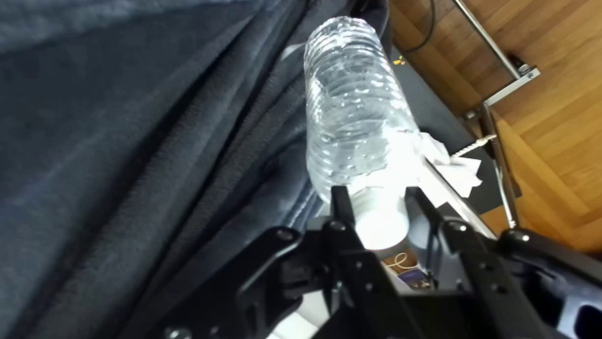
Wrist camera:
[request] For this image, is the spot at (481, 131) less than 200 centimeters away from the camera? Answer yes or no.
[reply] Yes.
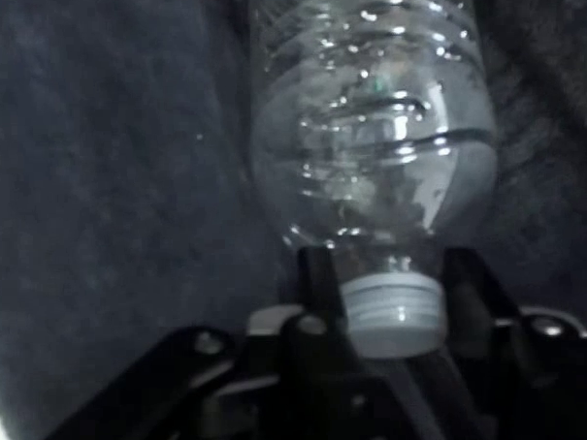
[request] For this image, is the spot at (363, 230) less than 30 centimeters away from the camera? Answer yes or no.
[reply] Yes.
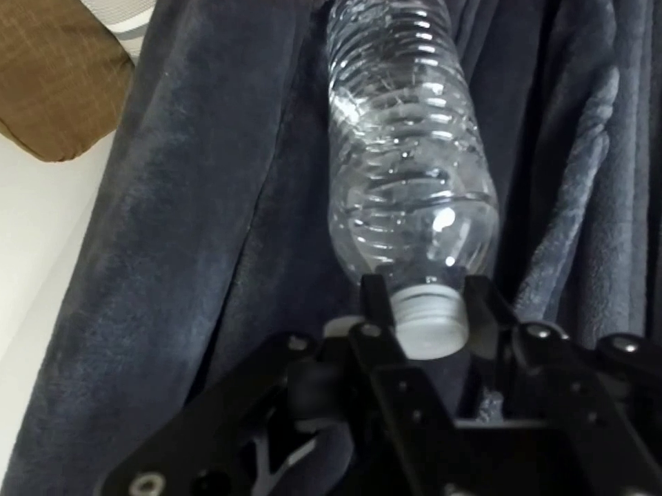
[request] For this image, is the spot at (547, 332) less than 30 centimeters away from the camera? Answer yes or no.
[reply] Yes.
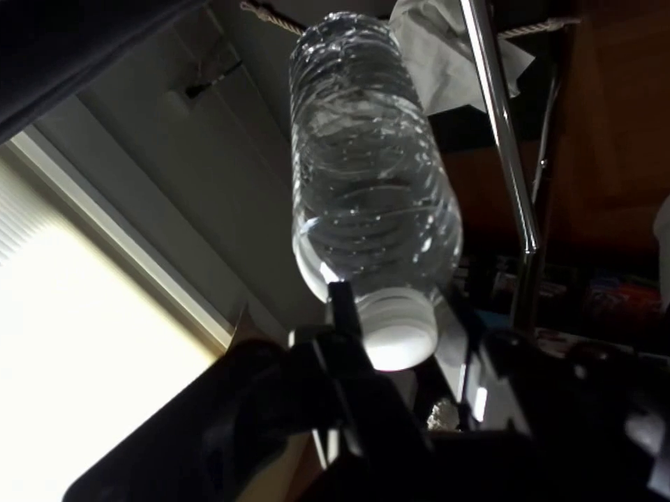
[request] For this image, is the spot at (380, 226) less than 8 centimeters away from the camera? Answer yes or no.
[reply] No.
